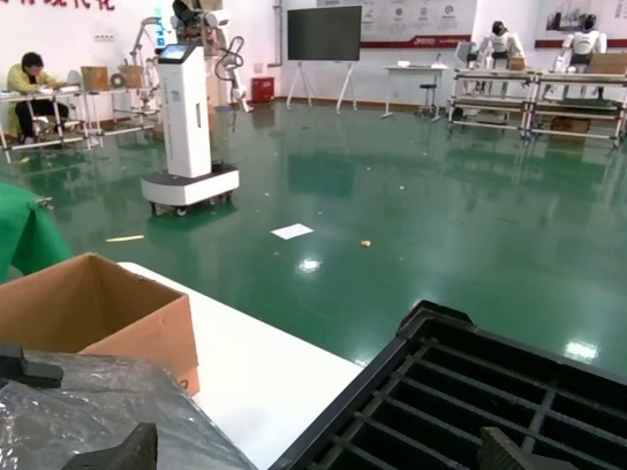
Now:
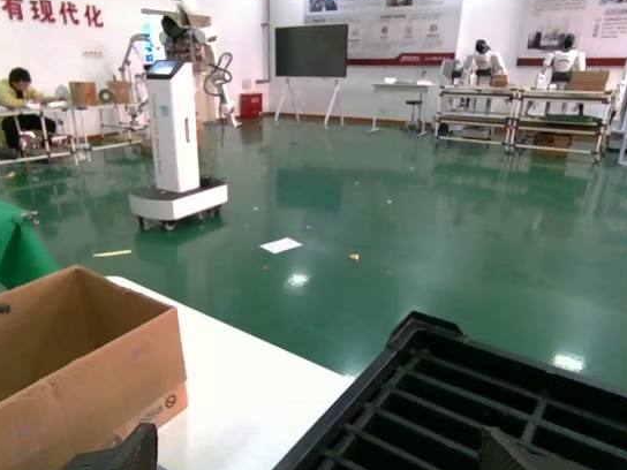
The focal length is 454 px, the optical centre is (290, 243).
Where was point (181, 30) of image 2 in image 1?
[192, 13]
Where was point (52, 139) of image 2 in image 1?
[65, 125]
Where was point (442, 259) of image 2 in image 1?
[454, 246]
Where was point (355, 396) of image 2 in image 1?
[364, 385]
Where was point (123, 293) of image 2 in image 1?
[136, 280]
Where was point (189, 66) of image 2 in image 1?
[200, 50]
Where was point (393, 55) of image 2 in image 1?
[407, 38]
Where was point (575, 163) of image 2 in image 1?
[593, 148]
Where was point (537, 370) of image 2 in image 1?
[547, 360]
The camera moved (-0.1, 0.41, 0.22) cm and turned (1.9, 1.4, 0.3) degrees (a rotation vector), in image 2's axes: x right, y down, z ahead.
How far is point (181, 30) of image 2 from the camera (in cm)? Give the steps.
Match in image 1: (192, 13)
Lens distortion: small
With the camera's turn undone = (192, 13) rotated by (-1.9, -1.4, -0.3) degrees = (181, 31)
Parallax in y = 31 - 30 = 1 px, too small to triangulate
Depth by eye ≈ 322.6 cm
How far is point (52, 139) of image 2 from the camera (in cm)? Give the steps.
Match in image 1: (65, 125)
Lens distortion: small
With the camera's turn undone = (65, 125) rotated by (-1.9, -1.4, -0.3) degrees = (52, 141)
Parallax in y = 141 - 139 = 2 px, too small to triangulate
Depth by eye ≈ 544.1 cm
